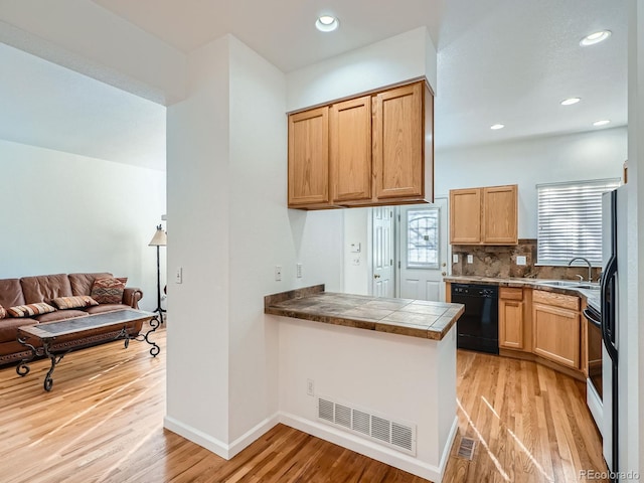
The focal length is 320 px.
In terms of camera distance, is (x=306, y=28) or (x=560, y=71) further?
(x=560, y=71)

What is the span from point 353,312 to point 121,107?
3.23 m

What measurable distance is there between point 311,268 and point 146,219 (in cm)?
456

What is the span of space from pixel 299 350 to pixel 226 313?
67 centimetres

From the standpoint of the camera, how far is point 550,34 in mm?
2174

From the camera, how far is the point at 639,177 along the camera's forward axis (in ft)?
4.13

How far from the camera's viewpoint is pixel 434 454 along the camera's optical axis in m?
1.90

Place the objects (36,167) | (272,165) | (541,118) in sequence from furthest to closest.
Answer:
(36,167)
(541,118)
(272,165)

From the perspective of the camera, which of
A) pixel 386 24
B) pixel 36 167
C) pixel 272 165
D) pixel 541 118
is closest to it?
pixel 386 24

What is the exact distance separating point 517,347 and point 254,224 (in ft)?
11.5

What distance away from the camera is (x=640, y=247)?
1.25 meters

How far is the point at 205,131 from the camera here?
2.24 metres

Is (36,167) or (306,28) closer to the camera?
(306,28)

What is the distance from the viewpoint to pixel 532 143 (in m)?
4.33

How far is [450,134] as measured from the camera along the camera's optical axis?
420 cm

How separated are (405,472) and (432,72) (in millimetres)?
2598

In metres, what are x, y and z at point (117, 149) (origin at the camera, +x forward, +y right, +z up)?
(4.82, -3.08, 1.39)

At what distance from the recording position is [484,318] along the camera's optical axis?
4031 mm

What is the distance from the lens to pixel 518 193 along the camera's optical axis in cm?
434

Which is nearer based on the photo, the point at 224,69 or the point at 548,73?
the point at 224,69

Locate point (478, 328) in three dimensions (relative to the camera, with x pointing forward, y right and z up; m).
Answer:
(4.07, 1.99, -1.11)

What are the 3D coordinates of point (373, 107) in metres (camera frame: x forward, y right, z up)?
(2.24, 0.36, 0.94)

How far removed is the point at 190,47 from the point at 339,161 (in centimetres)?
132
